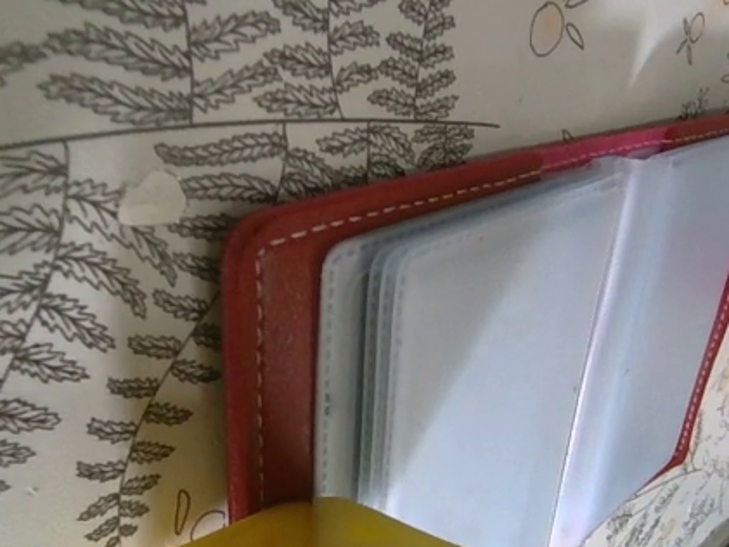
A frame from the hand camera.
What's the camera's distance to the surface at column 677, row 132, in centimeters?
~13.7 centimeters
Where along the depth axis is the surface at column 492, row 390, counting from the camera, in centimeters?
~10.9 centimeters
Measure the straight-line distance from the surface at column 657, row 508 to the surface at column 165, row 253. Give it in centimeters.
~23.2 centimeters
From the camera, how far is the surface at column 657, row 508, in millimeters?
~246 millimeters
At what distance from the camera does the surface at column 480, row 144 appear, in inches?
~4.1 inches
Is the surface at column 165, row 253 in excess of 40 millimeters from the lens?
Yes
